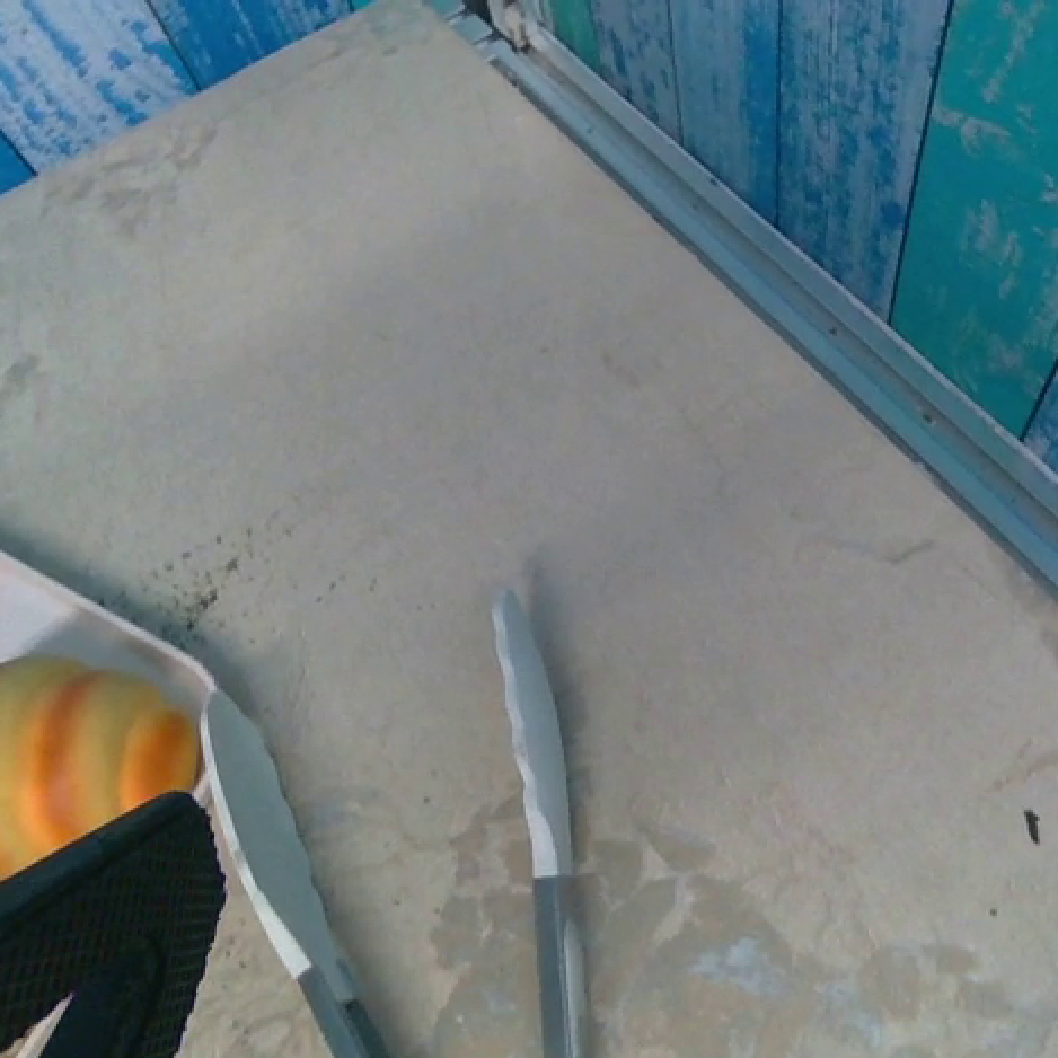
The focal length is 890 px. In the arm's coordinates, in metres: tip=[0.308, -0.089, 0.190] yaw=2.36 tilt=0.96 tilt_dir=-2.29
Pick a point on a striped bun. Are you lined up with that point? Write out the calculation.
Striped bun: at (46, 745)
Going straight down, the gripper lands at: (703, 934)
Gap right in the image ≈ -0.189 m
Gap up in the image ≈ 0.048 m
Image right, in the arm's axes = (cos(yaw), sin(yaw)) = (cos(2.36), sin(2.36)) = (-0.710, 0.704)
Image up, in the arm's axes = (-sin(yaw), cos(yaw)) = (-0.704, -0.710)
Move = gap right · image right + gap up · image up = -0.189 · (-0.710, 0.704) + 0.048 · (-0.704, -0.710) = (0.100, -0.167) m
Goal = tip + move = (0.308, -0.089) + (0.100, -0.167) = (0.408, -0.256) m
Distance to move = √(0.100² + (-0.167)²) = 0.195 m
Lined up (within 0.02 m)? 0.195 ≥ 0.02, so no
